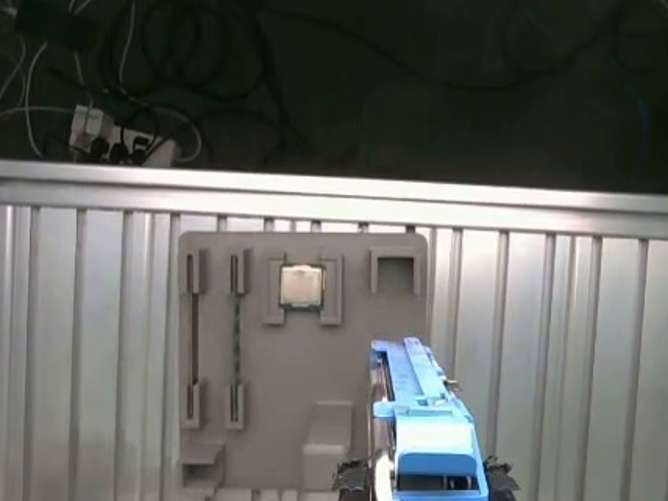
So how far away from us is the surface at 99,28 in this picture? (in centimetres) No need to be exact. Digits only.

137

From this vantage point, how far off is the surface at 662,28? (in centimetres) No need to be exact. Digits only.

129

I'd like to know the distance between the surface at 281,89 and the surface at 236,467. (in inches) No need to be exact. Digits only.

38

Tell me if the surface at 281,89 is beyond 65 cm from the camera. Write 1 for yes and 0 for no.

1

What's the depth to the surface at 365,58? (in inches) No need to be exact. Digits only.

52

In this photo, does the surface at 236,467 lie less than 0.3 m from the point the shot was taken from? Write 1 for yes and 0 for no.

0

